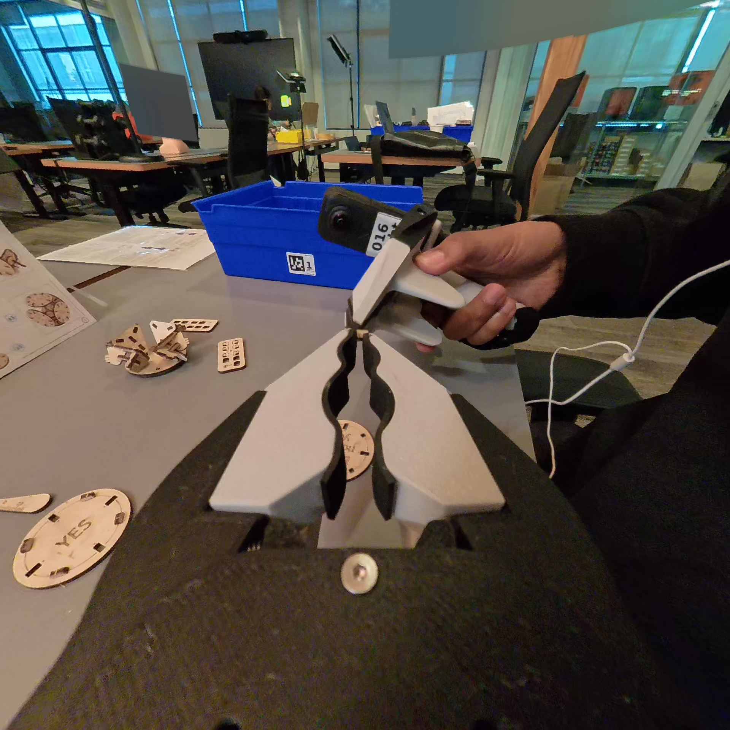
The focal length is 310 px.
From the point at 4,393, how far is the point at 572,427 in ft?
1.698

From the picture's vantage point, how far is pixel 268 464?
0.073m

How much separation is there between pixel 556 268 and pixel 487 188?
86.54 inches

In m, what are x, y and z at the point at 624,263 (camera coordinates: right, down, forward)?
(0.197, -0.077, 0.233)

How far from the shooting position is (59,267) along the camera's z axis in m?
0.496

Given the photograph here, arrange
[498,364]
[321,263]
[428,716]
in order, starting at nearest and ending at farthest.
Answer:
[428,716] → [498,364] → [321,263]

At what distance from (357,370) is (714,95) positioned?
13.482ft

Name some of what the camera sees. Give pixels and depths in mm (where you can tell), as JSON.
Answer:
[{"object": "round engraved wooden disc", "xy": [357, 450], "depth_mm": 218}, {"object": "grey table", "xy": [118, 414], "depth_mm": 248}, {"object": "blue bin", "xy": [268, 233], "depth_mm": 404}, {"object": "larger disc", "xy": [71, 537], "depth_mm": 172}, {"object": "half-built wooden assembly", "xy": [146, 351]}, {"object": "slotted strip", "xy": [231, 354], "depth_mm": 309}]

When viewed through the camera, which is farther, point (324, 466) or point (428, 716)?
point (324, 466)

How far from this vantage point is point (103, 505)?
0.611 ft

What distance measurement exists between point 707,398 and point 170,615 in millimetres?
238

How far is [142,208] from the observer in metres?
2.174

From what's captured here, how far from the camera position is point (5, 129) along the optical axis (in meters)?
3.466

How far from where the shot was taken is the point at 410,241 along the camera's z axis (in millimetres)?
186

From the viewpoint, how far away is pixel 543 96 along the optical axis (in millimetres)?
2030

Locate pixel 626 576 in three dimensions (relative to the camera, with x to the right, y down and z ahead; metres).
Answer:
(0.115, 0.093, 0.134)

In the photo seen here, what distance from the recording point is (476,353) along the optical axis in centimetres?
31.5

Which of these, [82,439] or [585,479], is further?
[82,439]
